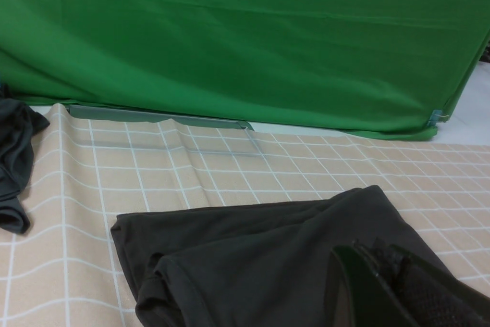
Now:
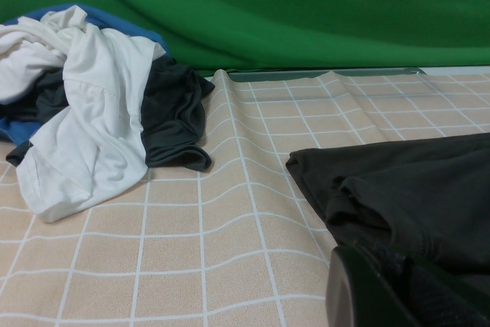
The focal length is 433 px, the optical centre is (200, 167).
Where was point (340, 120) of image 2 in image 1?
[171, 177]
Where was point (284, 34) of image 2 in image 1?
[129, 75]
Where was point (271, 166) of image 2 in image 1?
[95, 231]
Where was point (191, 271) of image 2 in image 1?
out of view
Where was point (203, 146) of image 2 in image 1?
[25, 199]
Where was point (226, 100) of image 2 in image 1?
[58, 145]
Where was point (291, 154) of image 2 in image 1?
[118, 216]
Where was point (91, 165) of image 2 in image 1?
out of view
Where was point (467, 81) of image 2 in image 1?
[285, 143]
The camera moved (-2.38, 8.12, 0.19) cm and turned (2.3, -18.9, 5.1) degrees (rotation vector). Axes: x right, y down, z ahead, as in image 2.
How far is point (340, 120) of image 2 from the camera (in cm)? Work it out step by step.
Match in image 1: (171, 177)
Lens distortion: small
Without the rotation = (171, 177) rotated by (-2.3, 18.9, -5.1) degrees = (318, 191)
Parallax in y = 191 - 120 = 71 px
Pixels from centre = 191 - 167 = 24 px
Depth = (focal length * move down - pixels from centre * move ahead) / parallax = (433 * 8.12 - 24 * 0.19) / 71 = (3515.96 - 4.56) / 71 = 3511.4 / 71 = 49.5 cm
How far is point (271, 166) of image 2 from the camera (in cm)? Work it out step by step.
Match in image 1: (95, 231)
Lens distortion: small
Without the rotation = (95, 231) rotated by (-2.3, 18.9, -5.1) degrees = (246, 250)
Parallax in y = 250 - 166 = 84 px
Pixels from centre = 250 - 167 = 83 px
Depth = (focal length * move down - pixels from centre * move ahead) / parallax = (433 * 8.12 - 83 * 0.19) / 84 = (3515.96 - 15.77) / 84 = 3500.19 / 84 = 41.7 cm
